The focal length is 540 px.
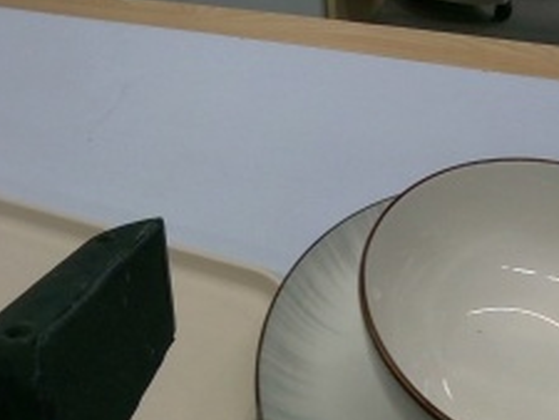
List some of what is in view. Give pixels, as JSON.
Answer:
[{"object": "bowl", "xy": [520, 294]}]

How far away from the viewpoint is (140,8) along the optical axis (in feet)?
1.855

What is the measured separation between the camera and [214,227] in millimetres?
288

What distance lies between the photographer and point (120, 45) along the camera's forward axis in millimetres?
469

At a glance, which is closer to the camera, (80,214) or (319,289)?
(319,289)

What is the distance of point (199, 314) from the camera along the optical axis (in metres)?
0.246

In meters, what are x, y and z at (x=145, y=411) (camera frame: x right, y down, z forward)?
(-0.050, 0.077, 0.215)

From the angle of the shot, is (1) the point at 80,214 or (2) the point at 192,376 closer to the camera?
(2) the point at 192,376

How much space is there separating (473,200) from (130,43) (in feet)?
1.198

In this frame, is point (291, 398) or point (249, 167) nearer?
point (291, 398)

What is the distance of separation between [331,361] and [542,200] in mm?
100

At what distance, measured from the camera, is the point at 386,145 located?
322 millimetres

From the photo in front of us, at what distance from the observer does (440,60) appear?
1.395 ft

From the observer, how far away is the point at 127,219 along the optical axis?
0.302 meters

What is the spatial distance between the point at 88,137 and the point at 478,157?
0.247m

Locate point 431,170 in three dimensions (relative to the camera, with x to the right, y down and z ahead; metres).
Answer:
(0.086, -0.023, 0.298)

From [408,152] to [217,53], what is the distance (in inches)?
7.77

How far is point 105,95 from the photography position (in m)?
0.407
